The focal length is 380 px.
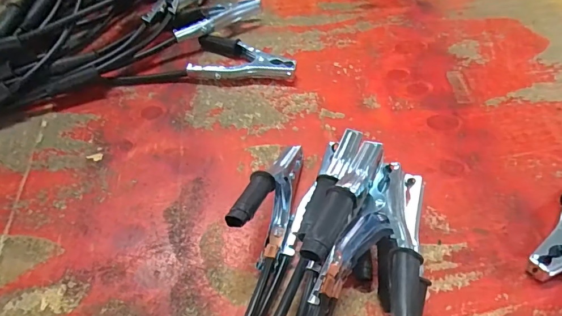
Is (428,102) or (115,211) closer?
(115,211)

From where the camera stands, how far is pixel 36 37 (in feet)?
1.57

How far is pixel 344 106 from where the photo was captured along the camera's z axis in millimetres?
474

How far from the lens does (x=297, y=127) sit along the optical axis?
451 mm

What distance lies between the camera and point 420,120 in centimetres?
46.5

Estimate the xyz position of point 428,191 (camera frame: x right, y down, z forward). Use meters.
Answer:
(0.155, 0.035, 0.398)

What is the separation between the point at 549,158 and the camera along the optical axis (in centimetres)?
43.2

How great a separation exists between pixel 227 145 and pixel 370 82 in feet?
0.68

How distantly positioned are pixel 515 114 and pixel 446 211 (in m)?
0.19

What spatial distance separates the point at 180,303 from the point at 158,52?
0.35 m

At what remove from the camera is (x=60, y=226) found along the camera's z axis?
14.62 inches

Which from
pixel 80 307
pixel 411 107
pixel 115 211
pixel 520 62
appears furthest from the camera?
pixel 520 62

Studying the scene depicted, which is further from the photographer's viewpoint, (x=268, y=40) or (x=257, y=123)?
(x=268, y=40)

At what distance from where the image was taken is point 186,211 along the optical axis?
0.38 m

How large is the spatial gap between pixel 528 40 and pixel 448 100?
7.48 inches

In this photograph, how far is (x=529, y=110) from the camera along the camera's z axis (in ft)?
1.57

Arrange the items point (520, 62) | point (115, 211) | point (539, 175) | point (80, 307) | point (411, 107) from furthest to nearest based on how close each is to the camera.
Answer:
point (520, 62) > point (411, 107) > point (539, 175) > point (115, 211) > point (80, 307)

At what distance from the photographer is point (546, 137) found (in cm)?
45.1

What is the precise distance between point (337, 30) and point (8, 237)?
1.584 feet

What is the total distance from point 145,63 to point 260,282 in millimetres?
347

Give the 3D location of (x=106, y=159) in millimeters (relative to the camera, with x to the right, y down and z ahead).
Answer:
(-194, 2, 421)

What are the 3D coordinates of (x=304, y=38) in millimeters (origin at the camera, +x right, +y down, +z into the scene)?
(35, -176, 555)

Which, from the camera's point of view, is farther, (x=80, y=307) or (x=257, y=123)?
(x=257, y=123)
